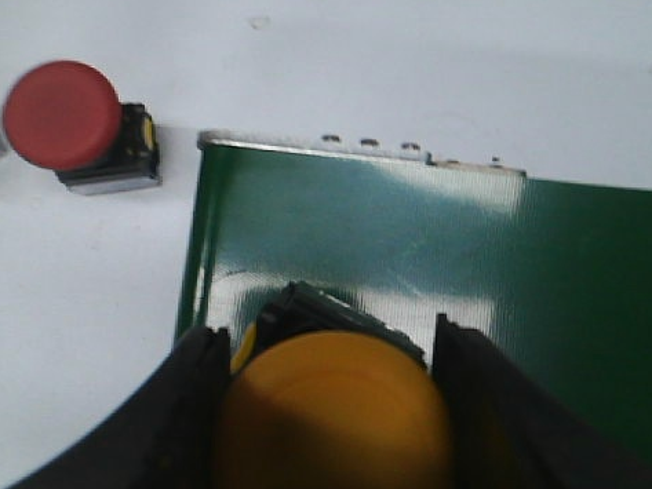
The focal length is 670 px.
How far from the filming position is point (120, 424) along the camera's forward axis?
8.6cm

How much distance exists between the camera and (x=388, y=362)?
110mm

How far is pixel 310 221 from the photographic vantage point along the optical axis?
22.7cm

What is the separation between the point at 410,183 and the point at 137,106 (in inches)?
4.38

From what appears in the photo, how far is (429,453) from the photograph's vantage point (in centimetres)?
10.6

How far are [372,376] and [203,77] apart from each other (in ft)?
0.741

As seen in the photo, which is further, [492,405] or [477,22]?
[477,22]

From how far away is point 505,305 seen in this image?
22.6 cm

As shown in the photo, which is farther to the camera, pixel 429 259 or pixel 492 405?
pixel 429 259

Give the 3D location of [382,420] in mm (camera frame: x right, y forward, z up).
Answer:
(9, 106, -27)

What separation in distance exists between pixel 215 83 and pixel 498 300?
160mm

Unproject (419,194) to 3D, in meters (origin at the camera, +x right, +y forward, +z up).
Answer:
(0.032, 0.229, 0.017)

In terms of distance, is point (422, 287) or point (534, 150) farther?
point (534, 150)

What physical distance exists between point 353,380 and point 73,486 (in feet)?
0.154

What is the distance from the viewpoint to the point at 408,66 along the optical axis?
0.305 meters

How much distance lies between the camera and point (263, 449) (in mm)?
105

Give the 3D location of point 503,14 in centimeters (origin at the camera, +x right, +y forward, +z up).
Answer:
(8.2, 30.8, 10.6)

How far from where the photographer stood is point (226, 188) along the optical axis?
22.8 centimetres

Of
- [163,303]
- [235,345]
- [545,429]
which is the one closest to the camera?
[545,429]

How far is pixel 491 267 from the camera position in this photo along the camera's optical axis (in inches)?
8.93

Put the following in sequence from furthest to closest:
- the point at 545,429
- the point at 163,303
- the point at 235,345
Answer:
the point at 163,303
the point at 235,345
the point at 545,429

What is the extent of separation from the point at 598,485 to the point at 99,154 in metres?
0.195

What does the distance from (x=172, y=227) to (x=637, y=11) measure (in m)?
0.233
